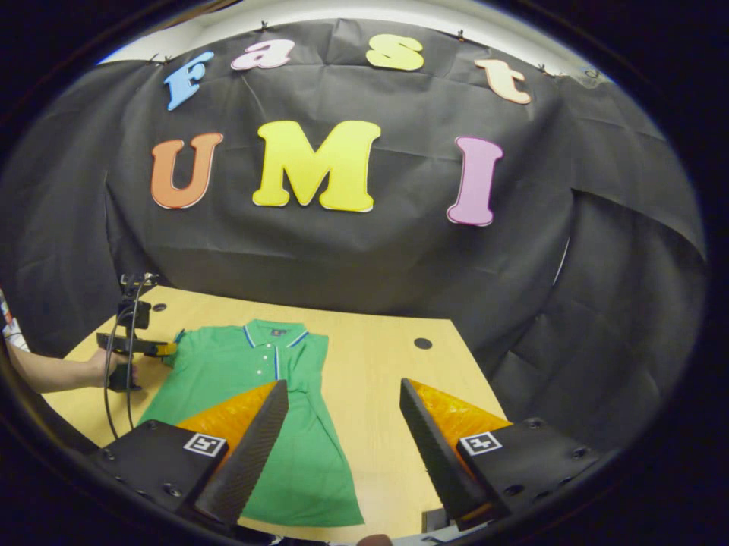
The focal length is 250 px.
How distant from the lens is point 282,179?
633 millimetres

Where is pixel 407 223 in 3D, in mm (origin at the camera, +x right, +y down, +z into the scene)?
(124, -161, 679)

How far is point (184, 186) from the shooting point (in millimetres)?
595

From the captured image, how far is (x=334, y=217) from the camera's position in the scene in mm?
675

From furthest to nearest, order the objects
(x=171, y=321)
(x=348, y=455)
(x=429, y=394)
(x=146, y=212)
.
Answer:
(x=146, y=212)
(x=171, y=321)
(x=348, y=455)
(x=429, y=394)

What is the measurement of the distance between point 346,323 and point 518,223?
0.669 m

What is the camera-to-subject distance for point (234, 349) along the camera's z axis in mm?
510

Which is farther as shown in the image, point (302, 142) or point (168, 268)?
point (168, 268)

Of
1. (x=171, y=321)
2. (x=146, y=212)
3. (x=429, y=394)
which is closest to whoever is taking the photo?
(x=429, y=394)

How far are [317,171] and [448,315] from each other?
666 mm

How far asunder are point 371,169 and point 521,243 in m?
0.555

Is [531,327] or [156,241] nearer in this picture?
[156,241]

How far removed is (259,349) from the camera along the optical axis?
53.4 cm

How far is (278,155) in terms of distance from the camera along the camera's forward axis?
0.605 meters

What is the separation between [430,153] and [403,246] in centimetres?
33.0

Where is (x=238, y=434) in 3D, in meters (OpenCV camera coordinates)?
(-0.052, 0.079, 0.071)

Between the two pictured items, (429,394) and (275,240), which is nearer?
(429,394)

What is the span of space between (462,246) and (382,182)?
0.322 metres

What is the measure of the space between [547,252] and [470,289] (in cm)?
34.8

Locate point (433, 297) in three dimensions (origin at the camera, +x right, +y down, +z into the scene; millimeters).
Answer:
(226, 90, 774)

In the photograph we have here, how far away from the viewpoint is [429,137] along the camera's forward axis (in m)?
0.599

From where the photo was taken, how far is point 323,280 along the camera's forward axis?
741 millimetres

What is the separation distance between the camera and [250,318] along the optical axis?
0.654 metres
